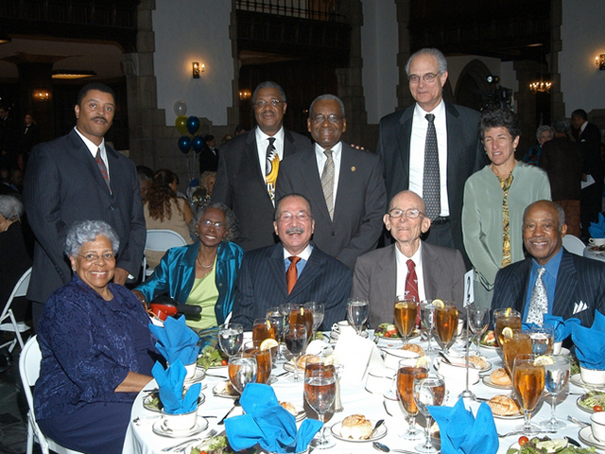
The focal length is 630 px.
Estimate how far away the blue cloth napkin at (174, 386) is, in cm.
173.6
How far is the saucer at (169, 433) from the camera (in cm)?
170.7
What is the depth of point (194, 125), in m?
11.945
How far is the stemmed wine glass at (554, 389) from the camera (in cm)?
166.4
